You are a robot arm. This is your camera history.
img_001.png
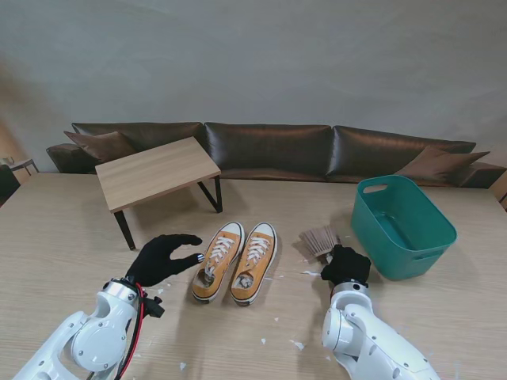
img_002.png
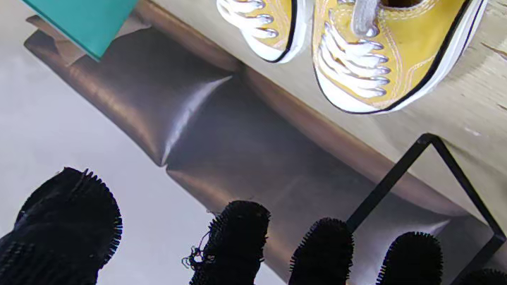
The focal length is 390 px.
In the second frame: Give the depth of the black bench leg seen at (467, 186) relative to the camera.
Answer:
about 383 mm
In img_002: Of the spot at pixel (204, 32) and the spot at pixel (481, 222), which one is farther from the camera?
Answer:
the spot at pixel (204, 32)
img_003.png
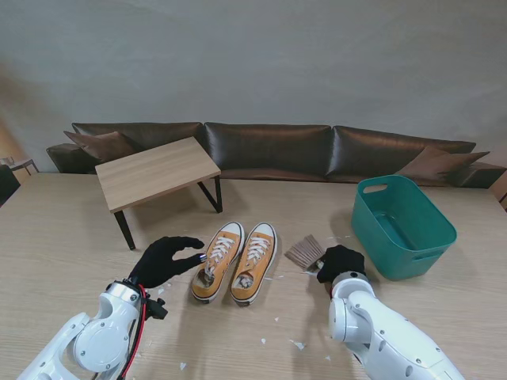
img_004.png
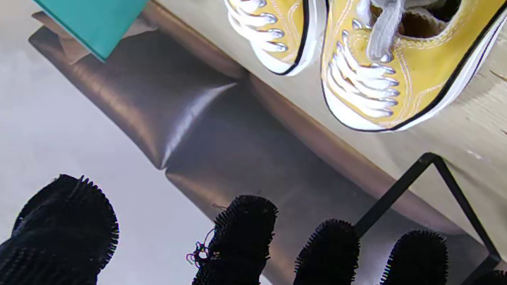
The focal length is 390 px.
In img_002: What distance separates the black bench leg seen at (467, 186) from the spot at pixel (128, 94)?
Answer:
about 548 mm
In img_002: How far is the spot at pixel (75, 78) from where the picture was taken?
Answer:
about 728 mm
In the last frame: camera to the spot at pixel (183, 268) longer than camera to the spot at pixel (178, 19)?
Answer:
nope
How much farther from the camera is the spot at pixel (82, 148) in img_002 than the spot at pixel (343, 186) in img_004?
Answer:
144 mm
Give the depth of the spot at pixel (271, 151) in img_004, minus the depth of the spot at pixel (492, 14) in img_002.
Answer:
399 mm
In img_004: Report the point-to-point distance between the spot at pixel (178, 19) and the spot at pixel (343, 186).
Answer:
about 416 mm
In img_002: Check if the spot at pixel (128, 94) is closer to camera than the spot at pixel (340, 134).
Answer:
nope
